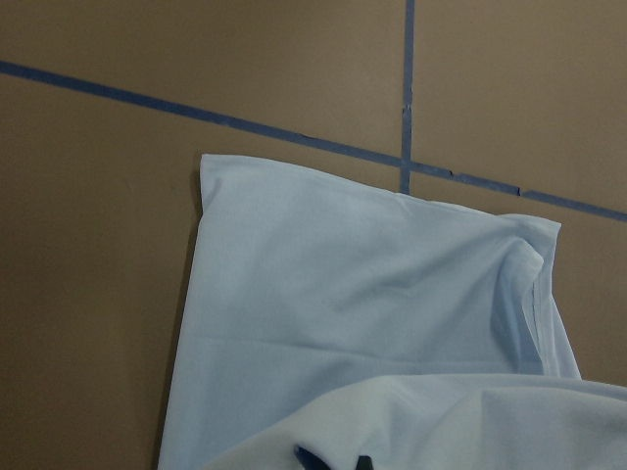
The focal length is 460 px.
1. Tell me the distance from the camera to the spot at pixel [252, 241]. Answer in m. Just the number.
0.366
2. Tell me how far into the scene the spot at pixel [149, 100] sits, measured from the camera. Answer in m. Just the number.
0.371
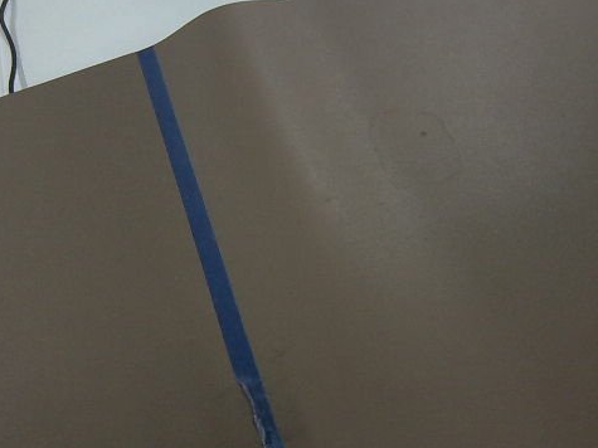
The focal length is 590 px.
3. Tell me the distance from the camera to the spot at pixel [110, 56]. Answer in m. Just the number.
0.478
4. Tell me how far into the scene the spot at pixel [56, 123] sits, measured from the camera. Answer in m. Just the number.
0.322
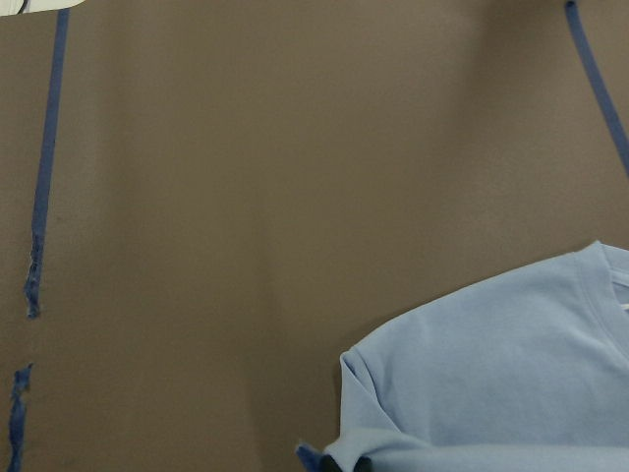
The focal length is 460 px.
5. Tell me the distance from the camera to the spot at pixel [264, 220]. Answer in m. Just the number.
0.303
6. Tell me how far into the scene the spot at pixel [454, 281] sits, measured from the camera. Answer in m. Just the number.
0.281
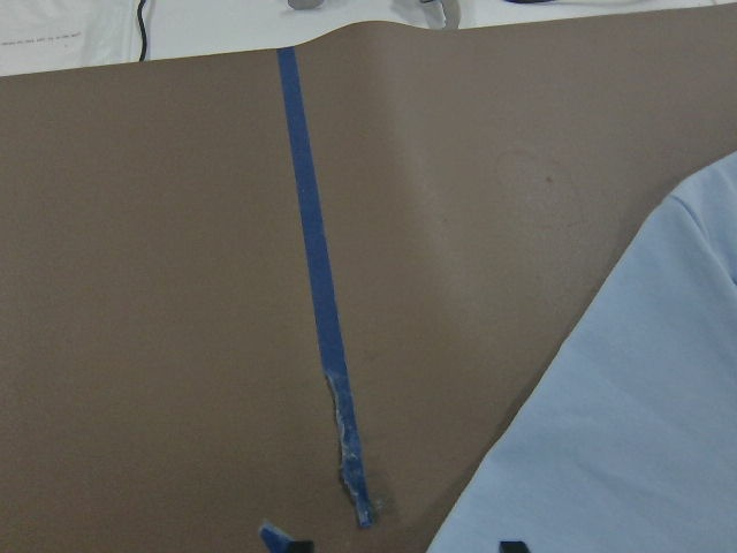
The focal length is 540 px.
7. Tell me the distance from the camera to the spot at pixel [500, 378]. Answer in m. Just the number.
0.223
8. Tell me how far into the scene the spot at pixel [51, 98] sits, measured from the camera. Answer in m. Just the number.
0.289
